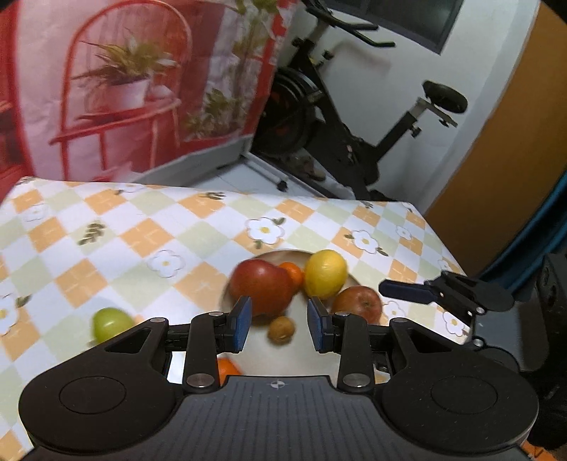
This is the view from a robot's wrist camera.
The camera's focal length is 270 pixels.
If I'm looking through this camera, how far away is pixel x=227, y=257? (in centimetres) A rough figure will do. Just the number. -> 34
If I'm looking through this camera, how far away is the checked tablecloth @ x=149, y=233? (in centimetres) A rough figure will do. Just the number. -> 33
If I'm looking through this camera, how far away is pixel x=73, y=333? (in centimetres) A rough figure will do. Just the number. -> 20
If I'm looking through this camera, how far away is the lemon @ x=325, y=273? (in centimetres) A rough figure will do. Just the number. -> 30
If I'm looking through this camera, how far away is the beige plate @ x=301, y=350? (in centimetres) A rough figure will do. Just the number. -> 27
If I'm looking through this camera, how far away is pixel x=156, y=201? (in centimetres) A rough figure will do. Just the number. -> 37
